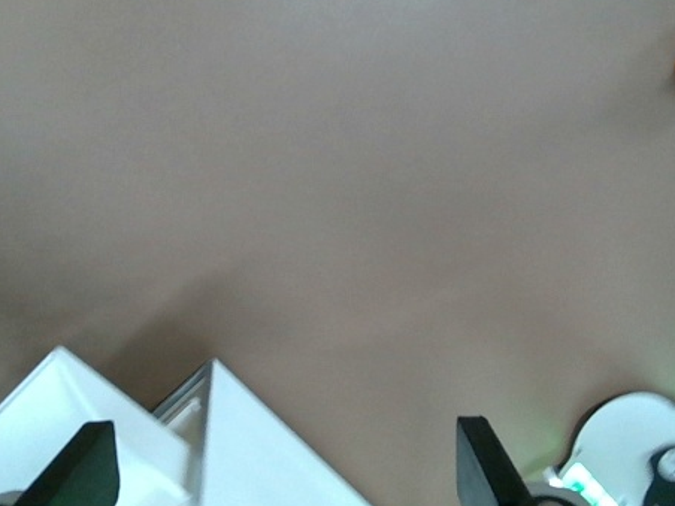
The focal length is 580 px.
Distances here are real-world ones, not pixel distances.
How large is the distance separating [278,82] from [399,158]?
0.475 feet

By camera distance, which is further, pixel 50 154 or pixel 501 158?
pixel 501 158

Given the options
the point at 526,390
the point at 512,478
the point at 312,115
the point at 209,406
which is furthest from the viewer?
the point at 526,390

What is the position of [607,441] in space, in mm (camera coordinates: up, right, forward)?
(-215, 309, 679)

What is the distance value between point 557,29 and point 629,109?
121 mm

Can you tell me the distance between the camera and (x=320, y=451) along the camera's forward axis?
2.191 ft

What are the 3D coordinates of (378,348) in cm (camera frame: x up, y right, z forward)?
(-10.5, 4.5, 64.6)

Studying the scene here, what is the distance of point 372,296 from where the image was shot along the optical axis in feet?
2.062

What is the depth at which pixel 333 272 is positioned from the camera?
0.615 meters

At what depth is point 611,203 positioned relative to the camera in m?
0.644

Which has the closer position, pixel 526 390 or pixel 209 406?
pixel 209 406

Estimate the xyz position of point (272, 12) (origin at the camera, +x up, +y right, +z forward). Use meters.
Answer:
(0.230, -0.062, 0.538)

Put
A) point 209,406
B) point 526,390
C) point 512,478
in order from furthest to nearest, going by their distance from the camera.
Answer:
1. point 526,390
2. point 209,406
3. point 512,478

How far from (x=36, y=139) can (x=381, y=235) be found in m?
0.353

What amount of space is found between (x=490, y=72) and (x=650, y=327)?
363mm

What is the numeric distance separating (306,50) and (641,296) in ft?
1.556

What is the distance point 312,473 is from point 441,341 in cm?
19.8

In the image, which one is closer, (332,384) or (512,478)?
(512,478)

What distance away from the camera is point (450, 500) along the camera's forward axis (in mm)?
714

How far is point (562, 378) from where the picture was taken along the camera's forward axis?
2.274 ft

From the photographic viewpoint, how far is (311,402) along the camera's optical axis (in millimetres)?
650

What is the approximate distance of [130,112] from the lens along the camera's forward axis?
0.542 meters

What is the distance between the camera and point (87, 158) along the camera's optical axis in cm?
54.7
